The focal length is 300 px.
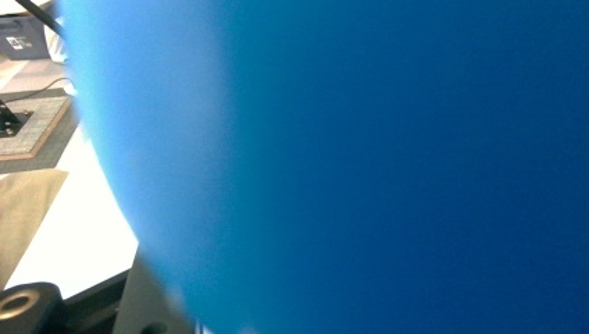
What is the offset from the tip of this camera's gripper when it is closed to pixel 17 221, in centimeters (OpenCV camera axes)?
(-28.3, 4.8, 18.5)

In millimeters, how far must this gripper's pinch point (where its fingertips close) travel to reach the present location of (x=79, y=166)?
207

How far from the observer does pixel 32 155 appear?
3.597ft

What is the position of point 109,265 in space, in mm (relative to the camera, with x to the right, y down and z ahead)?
(-105, 56, 171)

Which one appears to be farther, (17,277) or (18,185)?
(18,185)

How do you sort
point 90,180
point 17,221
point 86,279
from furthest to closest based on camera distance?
1. point 17,221
2. point 90,180
3. point 86,279

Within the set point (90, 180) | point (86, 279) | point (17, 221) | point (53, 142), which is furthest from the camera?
point (53, 142)

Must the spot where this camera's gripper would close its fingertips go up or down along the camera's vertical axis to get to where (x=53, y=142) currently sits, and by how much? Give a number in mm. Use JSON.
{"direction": "up", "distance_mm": 99}

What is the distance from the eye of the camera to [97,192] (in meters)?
0.209

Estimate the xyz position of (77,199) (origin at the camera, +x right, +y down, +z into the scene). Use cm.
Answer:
(-14.8, 2.3, 20.5)

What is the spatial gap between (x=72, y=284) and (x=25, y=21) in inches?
75.16

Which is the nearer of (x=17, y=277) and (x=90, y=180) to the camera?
(x=17, y=277)

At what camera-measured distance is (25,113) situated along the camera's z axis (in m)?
1.228

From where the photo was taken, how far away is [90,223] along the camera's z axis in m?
0.191

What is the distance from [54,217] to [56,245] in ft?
0.079

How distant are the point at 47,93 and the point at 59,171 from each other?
1320 millimetres

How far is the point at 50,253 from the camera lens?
0.177m

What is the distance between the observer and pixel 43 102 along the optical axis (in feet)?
4.215

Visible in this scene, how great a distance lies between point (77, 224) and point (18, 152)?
3.996ft

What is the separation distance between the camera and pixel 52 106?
126.0cm

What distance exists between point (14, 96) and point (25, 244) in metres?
1.468

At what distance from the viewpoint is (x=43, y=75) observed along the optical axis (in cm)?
145.4

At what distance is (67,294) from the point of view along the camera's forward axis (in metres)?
0.160

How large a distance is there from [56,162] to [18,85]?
631 millimetres

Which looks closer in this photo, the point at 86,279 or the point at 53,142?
the point at 86,279

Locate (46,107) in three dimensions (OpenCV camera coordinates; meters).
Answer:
(-1.032, -0.245, 1.250)
